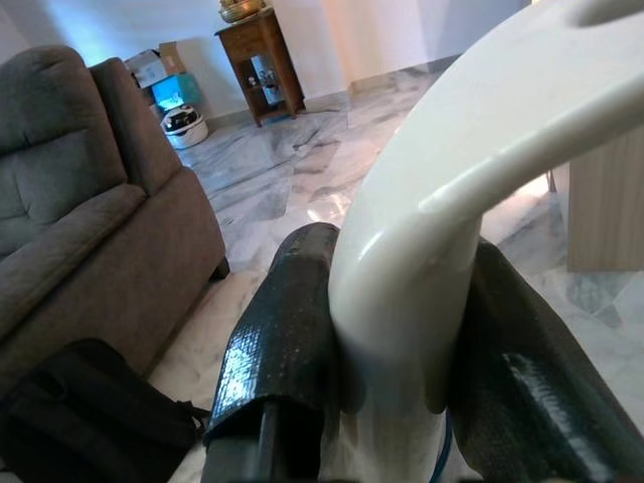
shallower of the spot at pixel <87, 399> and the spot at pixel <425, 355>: The spot at pixel <425, 355>
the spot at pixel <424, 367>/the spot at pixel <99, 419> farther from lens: The spot at pixel <99, 419>
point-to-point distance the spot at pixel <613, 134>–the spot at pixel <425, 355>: 46 mm
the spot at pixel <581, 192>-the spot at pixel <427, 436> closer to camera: The spot at pixel <427, 436>
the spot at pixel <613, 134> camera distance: 64 mm
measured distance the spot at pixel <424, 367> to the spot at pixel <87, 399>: 1078 mm
